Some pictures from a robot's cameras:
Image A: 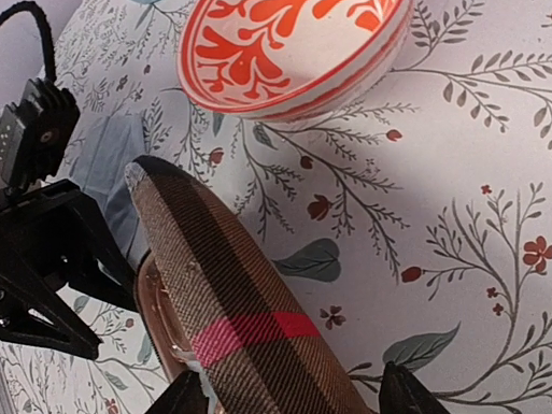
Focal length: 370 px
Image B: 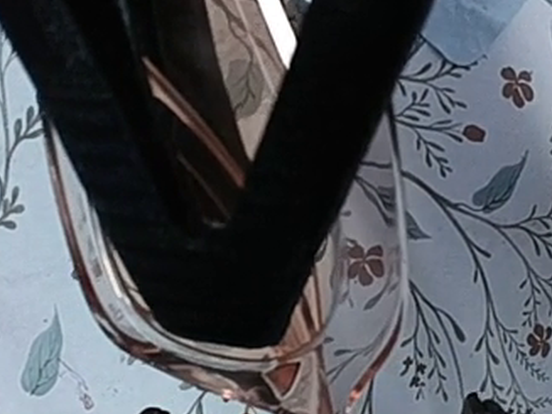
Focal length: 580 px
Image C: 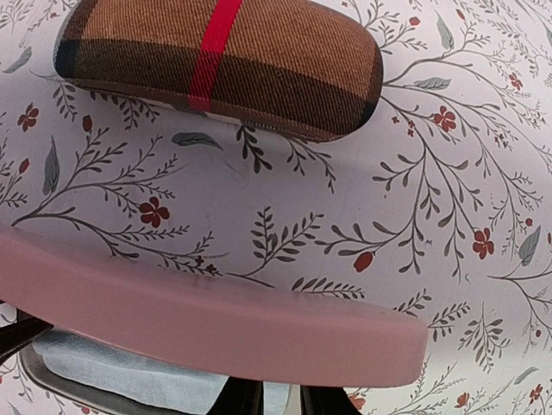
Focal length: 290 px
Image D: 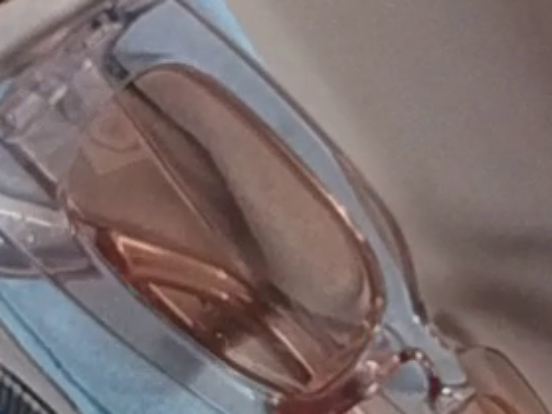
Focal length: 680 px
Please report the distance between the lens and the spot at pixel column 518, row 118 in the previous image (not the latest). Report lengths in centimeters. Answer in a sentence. The spot at pixel column 518, row 118 in the previous image (not the latest) has a depth from the camera of 15.2 cm.
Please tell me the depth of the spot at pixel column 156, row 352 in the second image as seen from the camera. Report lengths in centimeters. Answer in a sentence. The distance between the lens and the spot at pixel column 156, row 352 in the second image is 7.6 cm.
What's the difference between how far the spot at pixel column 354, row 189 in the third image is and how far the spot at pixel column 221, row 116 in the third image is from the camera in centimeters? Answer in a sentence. The spot at pixel column 354, row 189 in the third image is farther from the camera than the spot at pixel column 221, row 116 in the third image by 2.0 cm.
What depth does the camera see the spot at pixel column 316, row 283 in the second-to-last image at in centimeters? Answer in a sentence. Relative to the camera, the spot at pixel column 316, row 283 in the second-to-last image sits at a depth of 13.4 cm.
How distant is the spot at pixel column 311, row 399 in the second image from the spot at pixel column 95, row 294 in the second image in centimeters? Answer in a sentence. From the spot at pixel column 95, row 294 in the second image to the spot at pixel column 311, row 399 in the second image it is 3.2 cm.
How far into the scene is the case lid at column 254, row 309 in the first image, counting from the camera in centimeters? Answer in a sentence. The camera sees the case lid at column 254, row 309 in the first image at a depth of 9.0 cm.
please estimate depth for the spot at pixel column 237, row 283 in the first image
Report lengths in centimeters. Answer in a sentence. The range from the camera to the spot at pixel column 237, row 283 in the first image is 9.4 cm.
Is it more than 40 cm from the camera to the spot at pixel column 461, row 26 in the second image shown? No
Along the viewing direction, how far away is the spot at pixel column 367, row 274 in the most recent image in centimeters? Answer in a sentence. The spot at pixel column 367, row 274 in the most recent image has a depth from the camera of 10.6 cm.
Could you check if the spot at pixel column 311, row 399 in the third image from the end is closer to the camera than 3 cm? No
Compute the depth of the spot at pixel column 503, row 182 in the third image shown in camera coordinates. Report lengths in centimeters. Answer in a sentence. From where the picture was taken, the spot at pixel column 503, row 182 in the third image shown is about 14.7 cm away.
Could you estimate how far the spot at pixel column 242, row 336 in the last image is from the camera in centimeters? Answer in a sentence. The range from the camera to the spot at pixel column 242, row 336 in the last image is 8.7 cm.
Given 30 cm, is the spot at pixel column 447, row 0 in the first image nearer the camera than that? Yes
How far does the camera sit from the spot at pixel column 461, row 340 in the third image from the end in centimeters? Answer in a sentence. The z-distance from the camera to the spot at pixel column 461, row 340 in the third image from the end is 20.8 cm.
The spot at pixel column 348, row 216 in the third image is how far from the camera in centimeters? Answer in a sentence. The spot at pixel column 348, row 216 in the third image appears at a camera distance of 13.7 cm.
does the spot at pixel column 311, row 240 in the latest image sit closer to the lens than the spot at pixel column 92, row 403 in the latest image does No
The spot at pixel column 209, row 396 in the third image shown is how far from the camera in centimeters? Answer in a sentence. Along the camera's viewing axis, the spot at pixel column 209, row 396 in the third image shown is 11.8 cm out.
